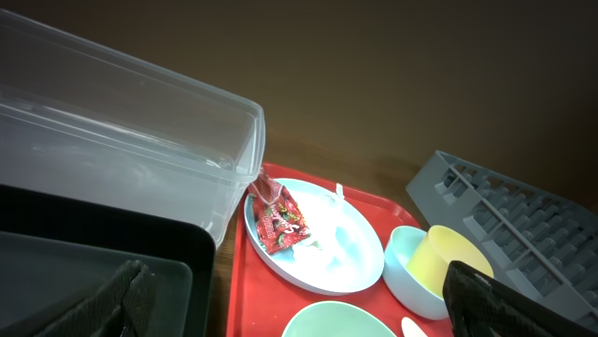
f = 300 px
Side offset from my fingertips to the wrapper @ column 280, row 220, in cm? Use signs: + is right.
-2.2
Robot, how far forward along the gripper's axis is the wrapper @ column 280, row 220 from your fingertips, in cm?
21.5
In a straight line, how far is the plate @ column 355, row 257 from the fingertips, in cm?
30.3
